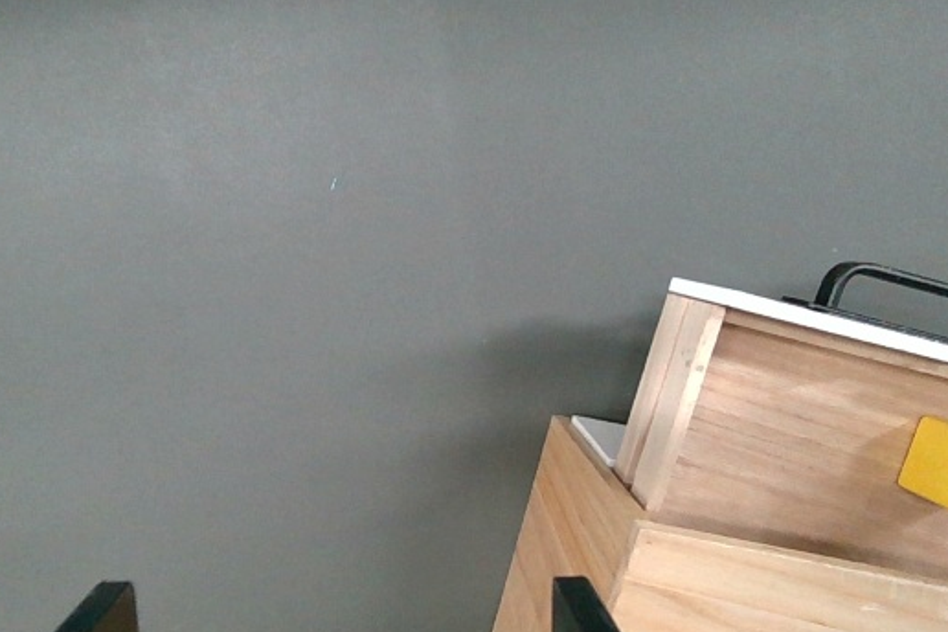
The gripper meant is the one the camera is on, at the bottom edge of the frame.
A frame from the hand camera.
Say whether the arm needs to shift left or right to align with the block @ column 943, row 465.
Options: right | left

right

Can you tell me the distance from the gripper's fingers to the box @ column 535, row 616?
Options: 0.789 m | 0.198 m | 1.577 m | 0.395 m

0.395 m

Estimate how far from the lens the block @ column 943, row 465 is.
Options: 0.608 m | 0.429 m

0.429 m

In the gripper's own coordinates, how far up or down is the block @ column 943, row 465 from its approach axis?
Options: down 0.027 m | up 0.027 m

down 0.027 m

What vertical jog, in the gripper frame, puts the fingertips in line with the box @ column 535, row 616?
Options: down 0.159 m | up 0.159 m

down 0.159 m

